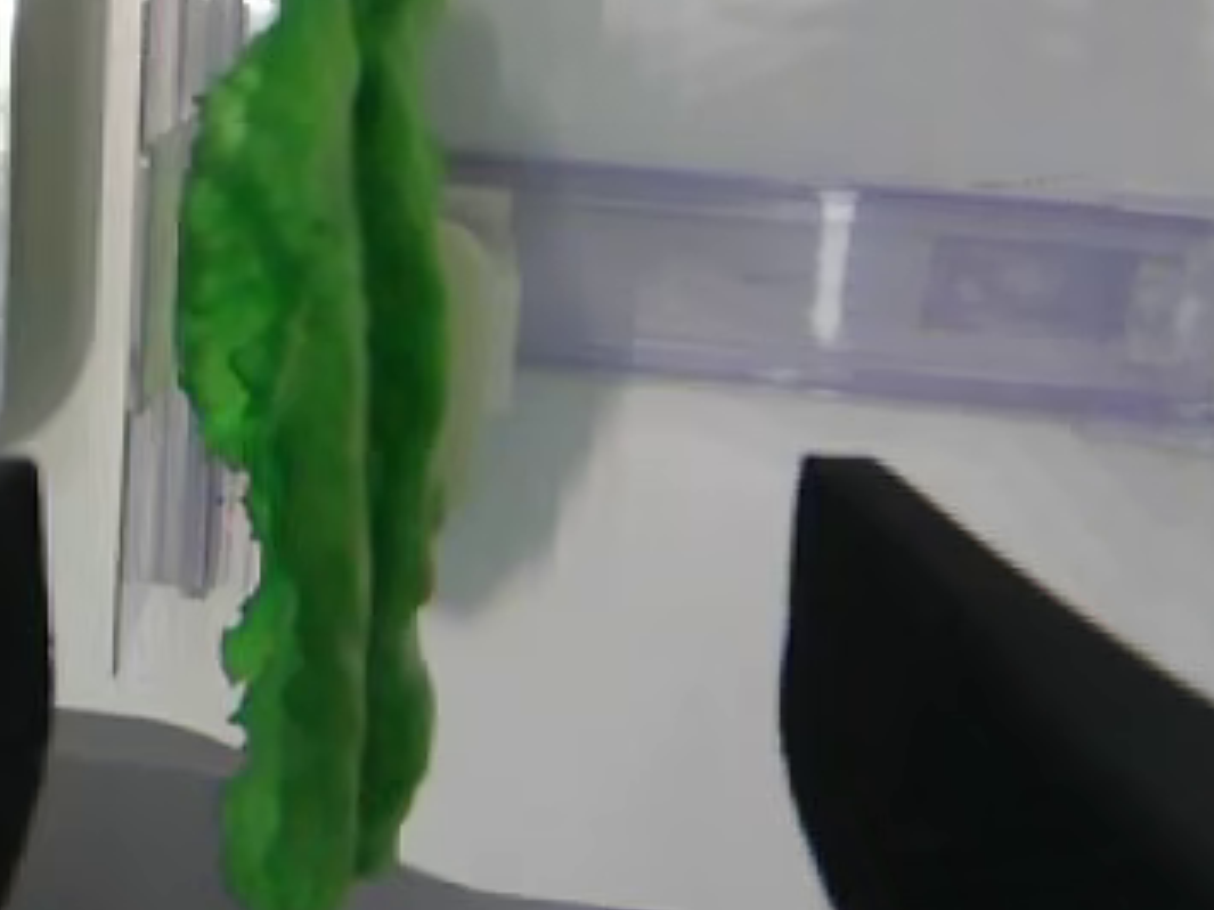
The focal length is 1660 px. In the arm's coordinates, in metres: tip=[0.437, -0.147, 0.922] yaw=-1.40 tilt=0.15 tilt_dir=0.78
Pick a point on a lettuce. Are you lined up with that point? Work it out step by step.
Lettuce: at (323, 384)
Where the gripper would land: (454, 348)
Offset right in the image ≈ -0.010 m
Offset up in the image ≈ 0.006 m, after correcting for the viewing angle (in raw pixels, the point is below the landing spot)
Image right, in the arm's axes = (cos(yaw), sin(yaw)) = (cos(-1.40), sin(-1.40)) = (0.170, -0.985)
Image up, in the arm's axes = (-sin(yaw), cos(yaw)) = (0.985, 0.170)
Move = offset right × image right + offset up × image up = -0.010 × (0.170, -0.985) + 0.006 × (0.985, 0.170) = (0.004, 0.011) m
Target = tip + move = (0.437, -0.147) + (0.004, 0.011) = (0.441, -0.136) m
Length of the move = √(0.004² + 0.011²) = 0.012 m
Lined up (within 0.02 m)? 0.012 < 0.02, so yes
